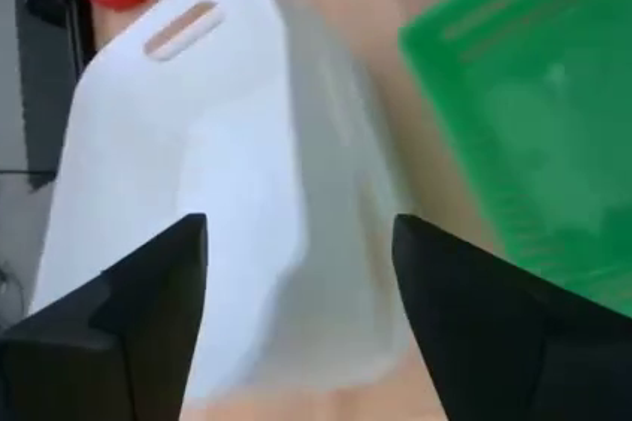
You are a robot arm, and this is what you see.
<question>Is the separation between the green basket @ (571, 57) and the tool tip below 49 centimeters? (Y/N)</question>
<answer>Y.</answer>
